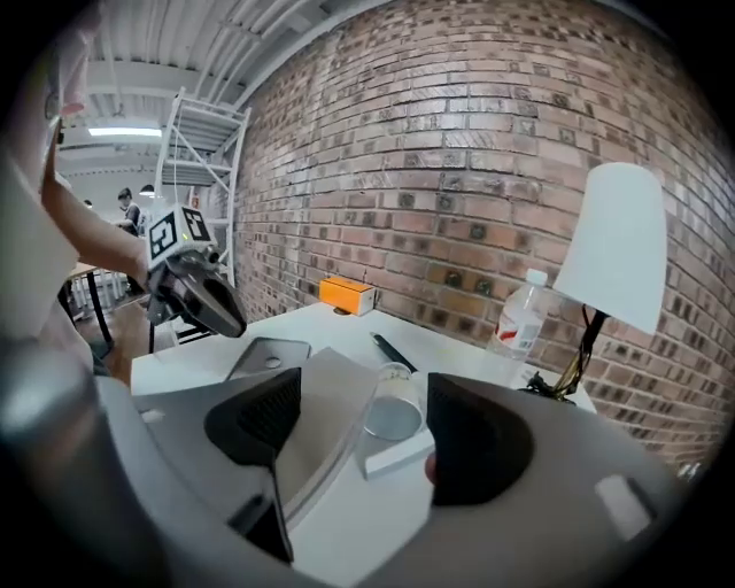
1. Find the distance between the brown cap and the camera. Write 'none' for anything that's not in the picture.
none
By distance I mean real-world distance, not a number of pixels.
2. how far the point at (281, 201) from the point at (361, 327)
approximately 75.0 cm
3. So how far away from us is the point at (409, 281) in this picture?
approximately 48.5 cm
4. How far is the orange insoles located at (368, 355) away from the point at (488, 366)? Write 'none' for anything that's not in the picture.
none
